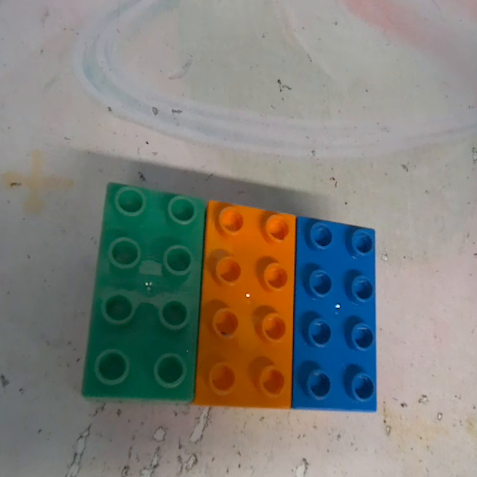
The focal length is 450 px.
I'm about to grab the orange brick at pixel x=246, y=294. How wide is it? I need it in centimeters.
3 cm
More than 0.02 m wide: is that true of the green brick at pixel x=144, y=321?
yes
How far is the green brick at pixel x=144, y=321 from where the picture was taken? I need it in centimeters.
14 cm
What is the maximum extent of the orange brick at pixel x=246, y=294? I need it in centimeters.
6 cm
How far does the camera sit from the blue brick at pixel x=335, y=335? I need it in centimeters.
16 cm
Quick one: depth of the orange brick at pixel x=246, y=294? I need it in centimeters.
15 cm
